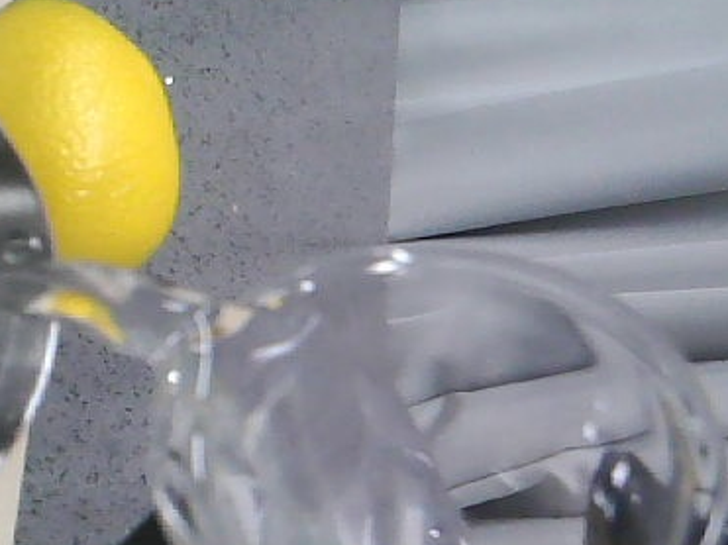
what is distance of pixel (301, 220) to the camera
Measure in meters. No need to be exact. 0.54
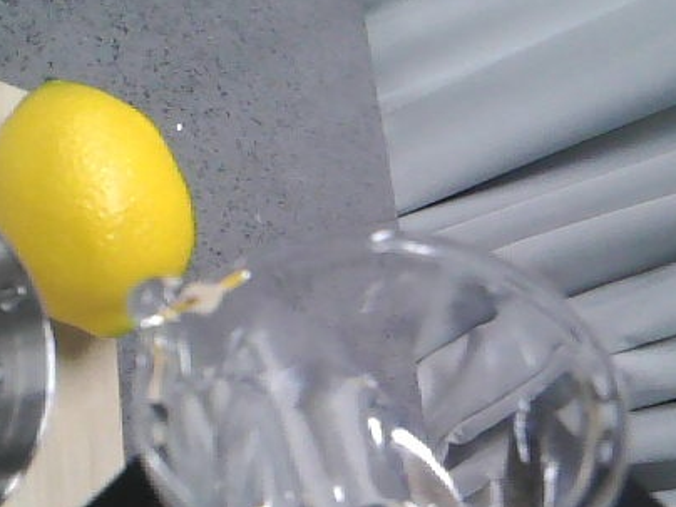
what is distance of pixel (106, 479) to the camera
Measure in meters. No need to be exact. 0.31
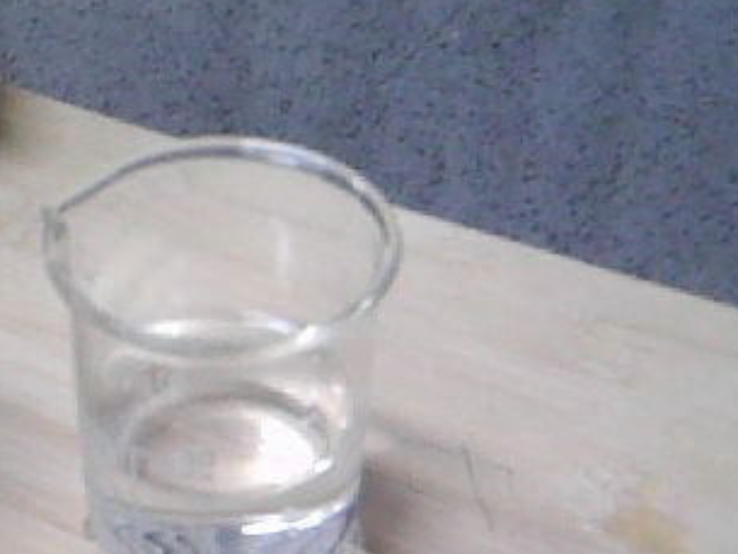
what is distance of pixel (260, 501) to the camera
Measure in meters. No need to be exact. 0.17
